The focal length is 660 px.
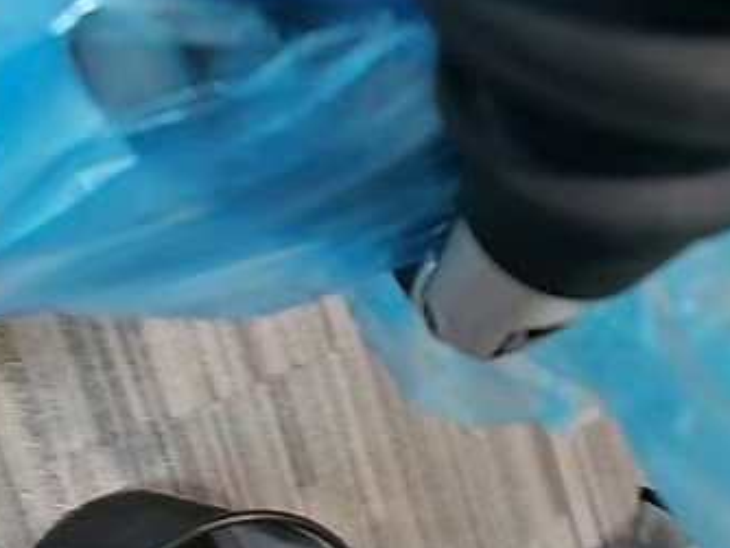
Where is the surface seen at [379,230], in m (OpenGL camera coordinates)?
(0.003, 0.007, -0.109)

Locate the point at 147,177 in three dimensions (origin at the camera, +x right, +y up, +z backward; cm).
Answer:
(-3.2, 1.4, -9.7)

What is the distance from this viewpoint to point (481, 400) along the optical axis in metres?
0.179

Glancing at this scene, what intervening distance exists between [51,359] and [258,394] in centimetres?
20.2

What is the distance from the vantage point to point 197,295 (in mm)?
120

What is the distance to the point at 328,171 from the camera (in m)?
0.098

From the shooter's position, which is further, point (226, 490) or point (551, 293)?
point (226, 490)

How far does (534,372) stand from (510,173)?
102 millimetres

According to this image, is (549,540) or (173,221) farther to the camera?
(549,540)

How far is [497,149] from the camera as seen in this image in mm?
67

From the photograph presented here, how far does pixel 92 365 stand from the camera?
59.8 centimetres

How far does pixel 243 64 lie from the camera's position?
88 mm

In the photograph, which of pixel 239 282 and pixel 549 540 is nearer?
pixel 239 282

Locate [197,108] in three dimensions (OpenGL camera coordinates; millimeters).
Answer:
(-23, 23, -92)

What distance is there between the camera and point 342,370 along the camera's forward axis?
0.750 m

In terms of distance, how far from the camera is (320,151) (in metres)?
0.095

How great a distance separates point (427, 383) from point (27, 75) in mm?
126

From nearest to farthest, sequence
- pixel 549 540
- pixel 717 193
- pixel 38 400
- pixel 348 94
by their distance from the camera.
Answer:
1. pixel 717 193
2. pixel 348 94
3. pixel 38 400
4. pixel 549 540

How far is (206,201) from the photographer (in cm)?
10.1

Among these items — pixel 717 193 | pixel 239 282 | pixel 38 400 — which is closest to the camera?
pixel 717 193

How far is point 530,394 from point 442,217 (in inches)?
3.08

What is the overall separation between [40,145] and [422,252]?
6.1 cm

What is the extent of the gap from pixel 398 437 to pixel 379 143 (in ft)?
2.381
